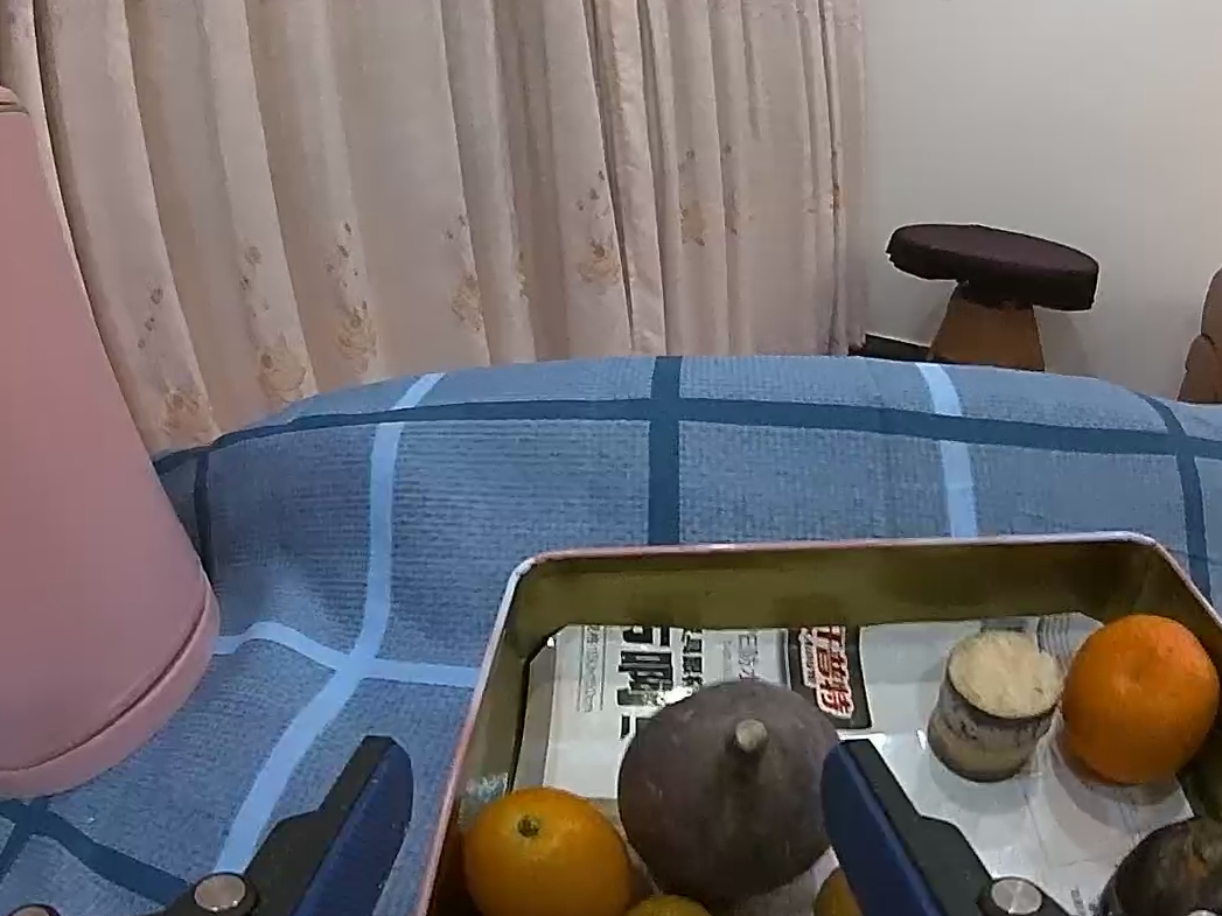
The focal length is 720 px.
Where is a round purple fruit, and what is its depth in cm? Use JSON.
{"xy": [730, 815], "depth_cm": 13.2}
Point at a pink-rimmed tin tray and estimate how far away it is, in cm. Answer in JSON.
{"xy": [816, 557], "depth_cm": 19.4}
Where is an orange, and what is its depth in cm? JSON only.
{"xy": [547, 871], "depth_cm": 12.9}
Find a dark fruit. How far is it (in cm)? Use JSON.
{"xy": [1186, 880], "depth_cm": 10.8}
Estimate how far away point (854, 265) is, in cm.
218.8
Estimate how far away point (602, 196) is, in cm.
115.1
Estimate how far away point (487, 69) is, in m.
0.938
